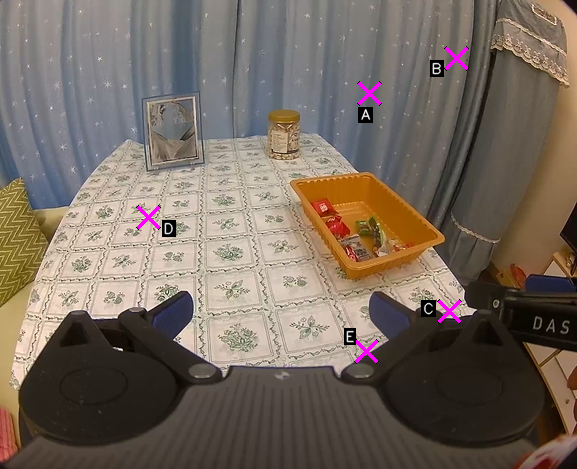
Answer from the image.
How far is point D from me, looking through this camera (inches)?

21.7

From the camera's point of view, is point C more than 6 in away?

Yes

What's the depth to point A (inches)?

40.7

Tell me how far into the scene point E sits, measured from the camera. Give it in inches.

13.1

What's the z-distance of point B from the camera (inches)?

36.1

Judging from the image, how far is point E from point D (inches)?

19.9

